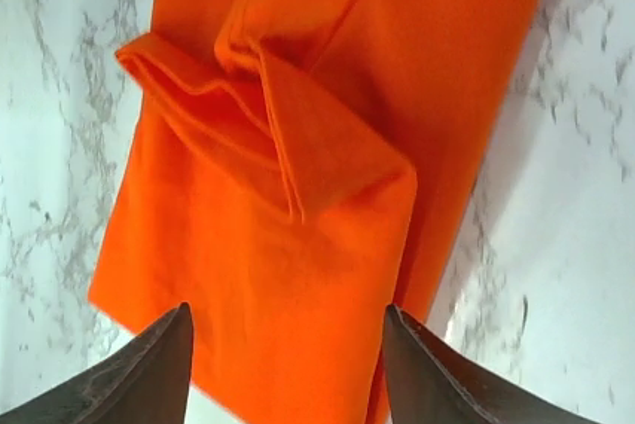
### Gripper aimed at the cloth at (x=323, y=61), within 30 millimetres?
yes

